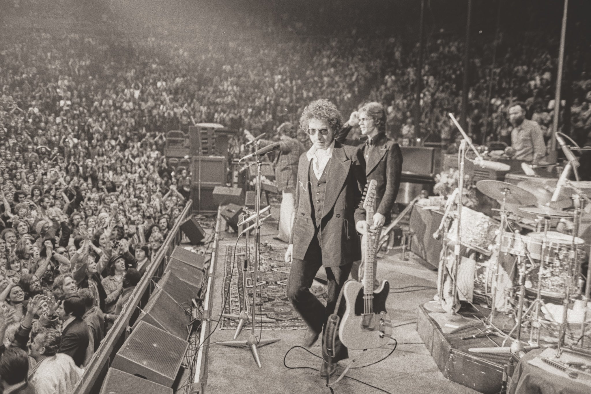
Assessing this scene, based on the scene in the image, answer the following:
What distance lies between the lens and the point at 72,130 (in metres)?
13.0

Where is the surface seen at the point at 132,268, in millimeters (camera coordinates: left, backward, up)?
(1770, -5203, -769)

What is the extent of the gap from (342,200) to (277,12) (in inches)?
768

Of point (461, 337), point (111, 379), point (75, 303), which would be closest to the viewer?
point (111, 379)

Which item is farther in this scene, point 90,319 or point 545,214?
point 90,319

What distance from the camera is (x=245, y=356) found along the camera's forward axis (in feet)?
9.82

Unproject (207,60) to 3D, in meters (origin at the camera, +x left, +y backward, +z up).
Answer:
(3.26, -17.88, 5.09)

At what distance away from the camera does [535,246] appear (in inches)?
127

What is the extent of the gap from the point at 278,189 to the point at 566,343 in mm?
3241

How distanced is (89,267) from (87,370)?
2.67 meters

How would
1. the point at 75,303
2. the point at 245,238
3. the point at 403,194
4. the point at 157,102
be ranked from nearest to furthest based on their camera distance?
the point at 75,303
the point at 245,238
the point at 403,194
the point at 157,102

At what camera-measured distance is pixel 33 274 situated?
535 centimetres

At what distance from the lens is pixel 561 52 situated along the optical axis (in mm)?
6262

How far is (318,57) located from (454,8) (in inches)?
195

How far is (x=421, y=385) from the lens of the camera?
8.84 feet

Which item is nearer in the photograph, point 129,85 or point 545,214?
point 545,214

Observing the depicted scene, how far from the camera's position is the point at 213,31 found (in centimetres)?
1908

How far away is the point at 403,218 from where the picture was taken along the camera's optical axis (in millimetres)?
8352

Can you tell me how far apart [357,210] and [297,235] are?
0.35 m

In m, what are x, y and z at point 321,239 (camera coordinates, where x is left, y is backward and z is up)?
(-0.14, -2.56, -0.22)

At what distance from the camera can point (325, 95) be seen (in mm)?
16297

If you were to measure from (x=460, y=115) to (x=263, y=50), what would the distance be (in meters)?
9.70

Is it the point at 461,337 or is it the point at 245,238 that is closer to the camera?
the point at 461,337
